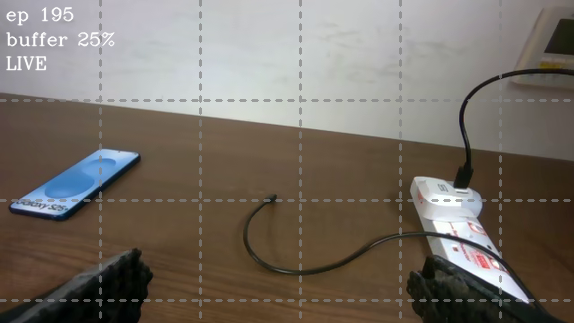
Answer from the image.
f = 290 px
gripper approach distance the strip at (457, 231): 19.6 cm
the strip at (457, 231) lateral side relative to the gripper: right
